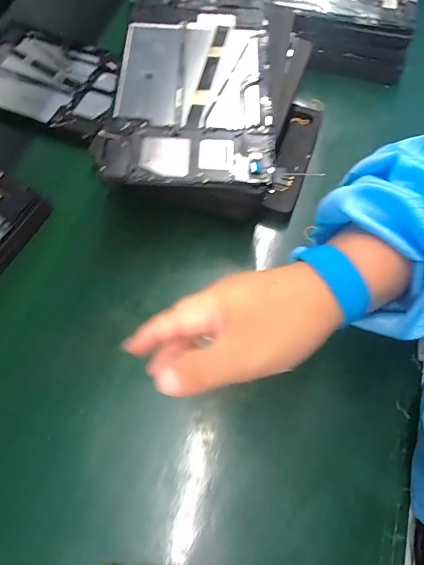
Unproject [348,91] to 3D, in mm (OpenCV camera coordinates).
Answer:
(185, -261, 453)

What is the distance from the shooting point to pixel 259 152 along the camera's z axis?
30.0cm

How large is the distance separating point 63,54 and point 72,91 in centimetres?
7.8

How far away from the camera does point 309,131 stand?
0.413 m

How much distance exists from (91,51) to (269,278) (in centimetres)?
48.3

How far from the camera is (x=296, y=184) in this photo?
1.254ft

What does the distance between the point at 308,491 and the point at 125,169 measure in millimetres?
316

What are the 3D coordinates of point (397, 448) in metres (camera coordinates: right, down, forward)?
(0.162, 0.144, 0.301)

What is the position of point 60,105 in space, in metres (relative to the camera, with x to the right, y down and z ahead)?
(-0.199, -0.234, 0.445)

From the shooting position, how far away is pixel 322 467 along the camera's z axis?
0.303 m

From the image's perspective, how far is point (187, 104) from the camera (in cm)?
31.6

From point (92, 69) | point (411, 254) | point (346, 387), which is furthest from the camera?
point (92, 69)

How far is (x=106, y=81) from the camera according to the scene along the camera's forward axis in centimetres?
46.2

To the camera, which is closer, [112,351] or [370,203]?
[370,203]

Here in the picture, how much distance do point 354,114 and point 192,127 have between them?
0.255 metres

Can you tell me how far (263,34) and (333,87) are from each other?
6.07 inches

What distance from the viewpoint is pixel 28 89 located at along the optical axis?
457 millimetres

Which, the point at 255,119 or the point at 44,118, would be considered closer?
the point at 255,119

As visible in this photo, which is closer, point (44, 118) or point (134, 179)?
point (134, 179)

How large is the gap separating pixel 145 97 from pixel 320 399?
0.327 meters

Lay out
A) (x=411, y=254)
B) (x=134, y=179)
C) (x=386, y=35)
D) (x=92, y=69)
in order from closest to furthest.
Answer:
(x=411, y=254) → (x=134, y=179) → (x=386, y=35) → (x=92, y=69)

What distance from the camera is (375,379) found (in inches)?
12.54

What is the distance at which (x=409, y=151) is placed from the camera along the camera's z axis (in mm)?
237
